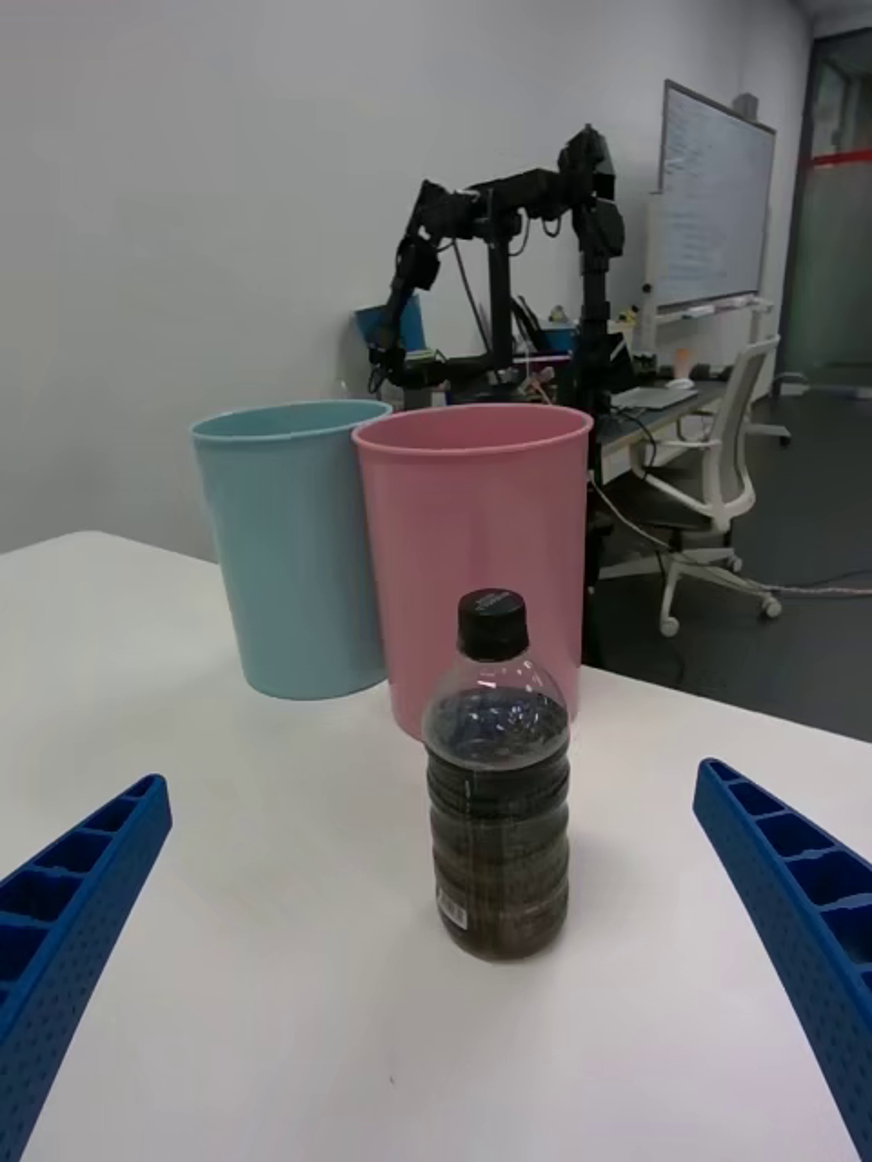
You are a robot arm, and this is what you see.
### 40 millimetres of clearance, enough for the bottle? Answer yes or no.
No

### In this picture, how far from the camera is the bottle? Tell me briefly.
Approximately 312 millimetres.

